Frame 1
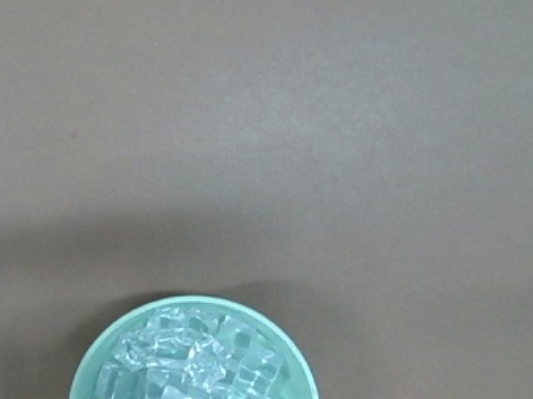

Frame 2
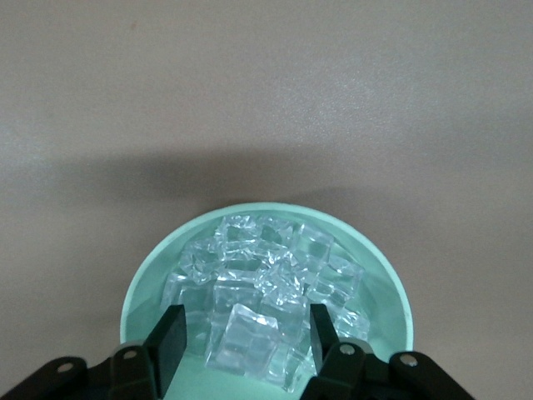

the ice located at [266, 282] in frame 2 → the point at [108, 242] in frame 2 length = 100 millimeters
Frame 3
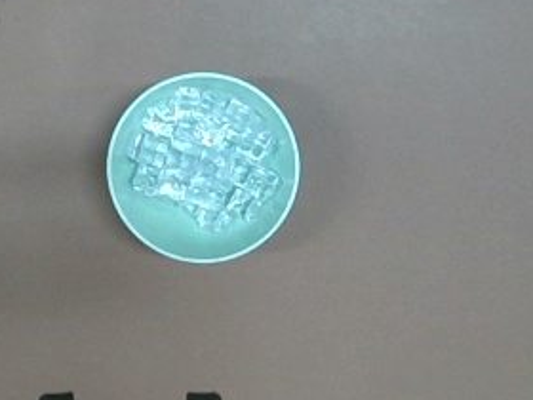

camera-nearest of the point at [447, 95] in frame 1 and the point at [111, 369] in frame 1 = The point at [111, 369] in frame 1
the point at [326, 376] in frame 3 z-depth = 606 millimeters
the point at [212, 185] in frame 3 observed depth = 545 millimeters
